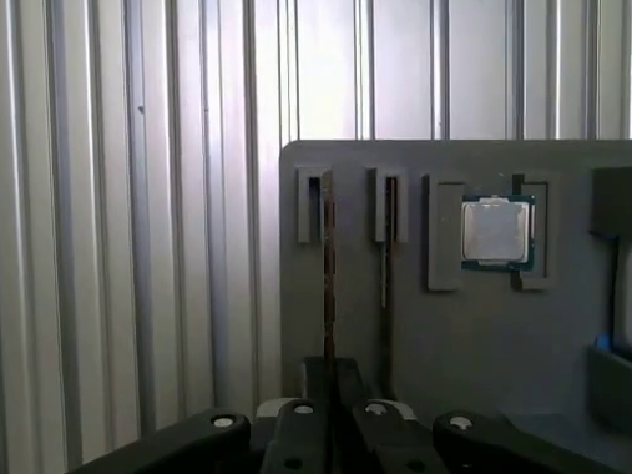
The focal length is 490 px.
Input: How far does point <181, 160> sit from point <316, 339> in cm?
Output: 11.5 cm
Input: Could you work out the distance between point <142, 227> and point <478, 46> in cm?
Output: 19.7 cm
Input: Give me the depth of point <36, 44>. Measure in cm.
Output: 24.0 cm
